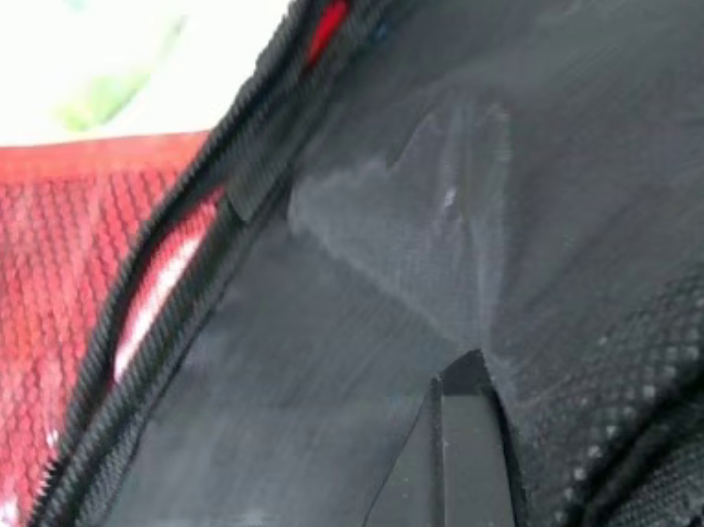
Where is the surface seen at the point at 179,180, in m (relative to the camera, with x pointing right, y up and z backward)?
(-0.032, 0.016, -0.143)

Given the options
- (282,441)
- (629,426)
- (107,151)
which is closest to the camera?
(629,426)

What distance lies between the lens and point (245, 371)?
0.123m

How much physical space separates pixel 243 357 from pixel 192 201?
0.036 metres

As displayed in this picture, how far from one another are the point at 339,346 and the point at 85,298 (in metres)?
0.061

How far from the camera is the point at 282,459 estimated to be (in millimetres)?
111

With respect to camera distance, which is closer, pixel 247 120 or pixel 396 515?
pixel 396 515

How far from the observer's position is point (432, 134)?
0.123 meters

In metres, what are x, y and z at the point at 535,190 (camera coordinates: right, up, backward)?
(0.025, 0.010, -0.099)

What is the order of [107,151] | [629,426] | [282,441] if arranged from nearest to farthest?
1. [629,426]
2. [282,441]
3. [107,151]

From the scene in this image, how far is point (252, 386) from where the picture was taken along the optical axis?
12.1cm

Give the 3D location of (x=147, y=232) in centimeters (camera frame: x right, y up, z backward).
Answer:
(-3.8, 0.6, -14.2)

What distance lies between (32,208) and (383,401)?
0.103 meters

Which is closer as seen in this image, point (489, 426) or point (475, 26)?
point (489, 426)

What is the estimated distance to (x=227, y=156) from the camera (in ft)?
0.470

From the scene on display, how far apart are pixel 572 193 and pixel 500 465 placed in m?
0.044

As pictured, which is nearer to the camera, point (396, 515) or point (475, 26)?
point (396, 515)

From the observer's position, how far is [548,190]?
98mm

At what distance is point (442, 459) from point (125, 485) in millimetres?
74

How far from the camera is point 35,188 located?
0.564ft

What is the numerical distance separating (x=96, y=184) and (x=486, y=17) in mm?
89

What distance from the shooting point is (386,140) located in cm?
12.9

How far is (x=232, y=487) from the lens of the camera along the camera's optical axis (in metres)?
0.113
